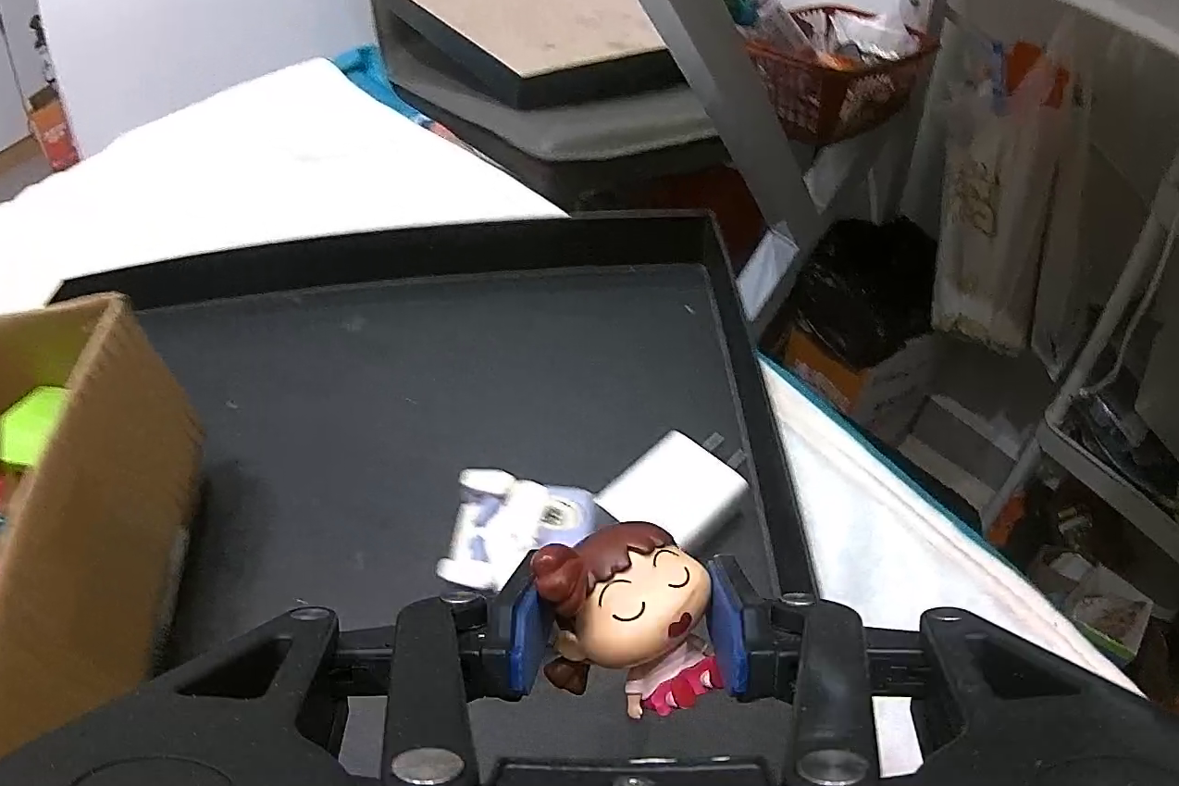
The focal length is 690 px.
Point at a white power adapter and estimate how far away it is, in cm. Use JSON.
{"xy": [674, 500], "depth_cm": 25.3}
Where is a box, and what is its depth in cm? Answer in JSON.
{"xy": [58, 532], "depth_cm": 15.6}
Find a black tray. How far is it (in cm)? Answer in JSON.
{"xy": [428, 347], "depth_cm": 33.1}
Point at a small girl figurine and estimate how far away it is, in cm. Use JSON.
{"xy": [637, 611], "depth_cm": 11.8}
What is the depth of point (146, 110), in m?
1.226
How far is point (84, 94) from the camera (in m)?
1.094
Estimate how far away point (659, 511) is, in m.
0.249
